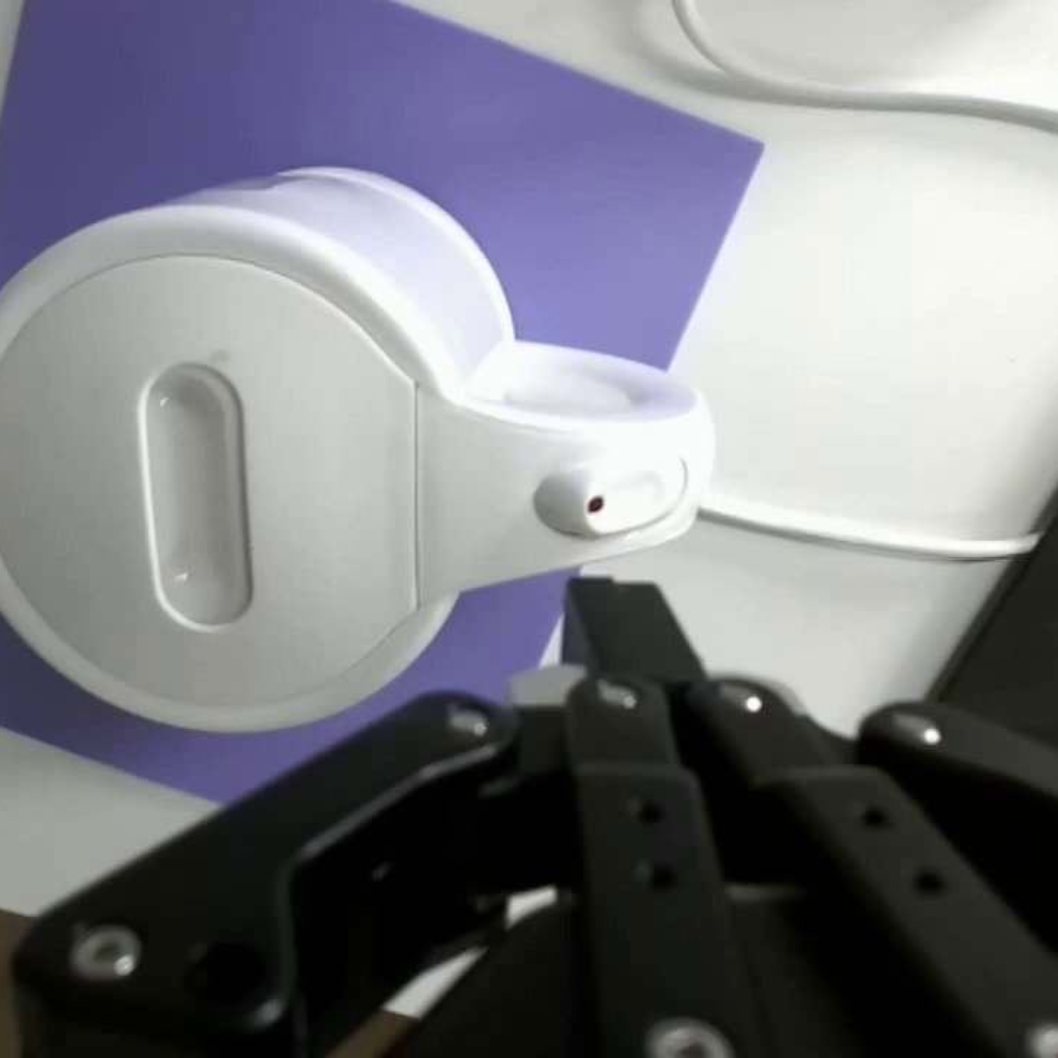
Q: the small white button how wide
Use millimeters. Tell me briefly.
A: 17 millimeters
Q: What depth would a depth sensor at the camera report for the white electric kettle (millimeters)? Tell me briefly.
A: Approximately 235 millimeters.
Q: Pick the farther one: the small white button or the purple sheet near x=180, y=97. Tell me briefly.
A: The purple sheet sits farther back.
